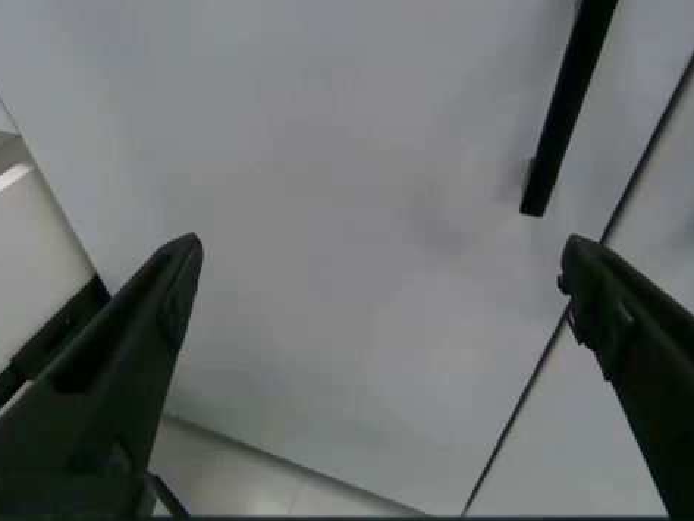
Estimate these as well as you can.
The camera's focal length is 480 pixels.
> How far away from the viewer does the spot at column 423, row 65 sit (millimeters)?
~208 millimeters
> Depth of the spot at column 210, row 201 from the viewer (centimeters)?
~31.9 centimeters
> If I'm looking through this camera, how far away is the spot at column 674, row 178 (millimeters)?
~210 millimeters
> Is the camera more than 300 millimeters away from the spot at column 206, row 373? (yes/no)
Yes
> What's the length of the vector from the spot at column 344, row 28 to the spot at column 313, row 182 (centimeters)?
~9.1 centimeters
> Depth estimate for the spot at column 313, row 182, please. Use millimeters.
~276 millimeters
